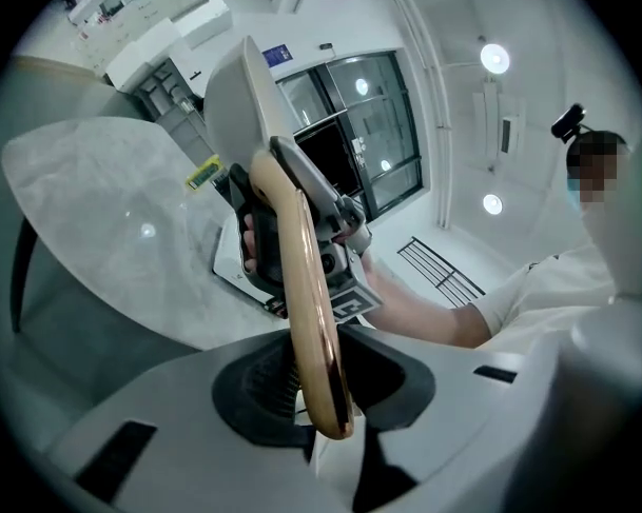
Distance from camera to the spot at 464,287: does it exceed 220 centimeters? yes
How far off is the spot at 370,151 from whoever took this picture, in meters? About 3.029 meters from the camera.
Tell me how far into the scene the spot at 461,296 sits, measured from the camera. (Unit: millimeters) It's about 3024 millimeters away.
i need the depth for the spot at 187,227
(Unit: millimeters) Roughly 346 millimeters.
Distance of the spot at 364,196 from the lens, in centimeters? Close to 347.4 centimeters.
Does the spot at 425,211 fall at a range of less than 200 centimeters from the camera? no
